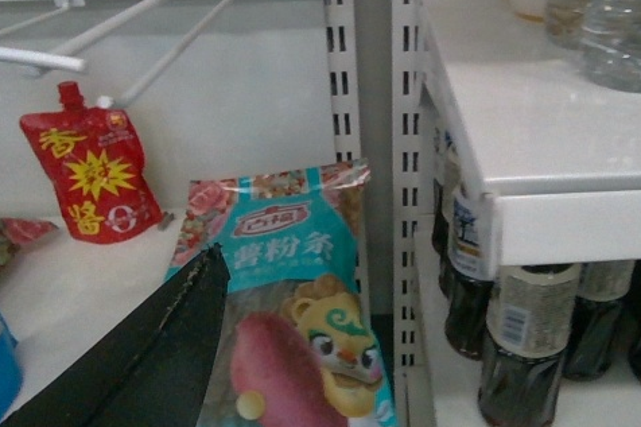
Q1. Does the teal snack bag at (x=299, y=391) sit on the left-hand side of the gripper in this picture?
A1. yep

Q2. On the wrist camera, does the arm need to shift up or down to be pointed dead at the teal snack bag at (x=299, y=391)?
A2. down

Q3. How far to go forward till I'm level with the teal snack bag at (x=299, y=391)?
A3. 0.155 m

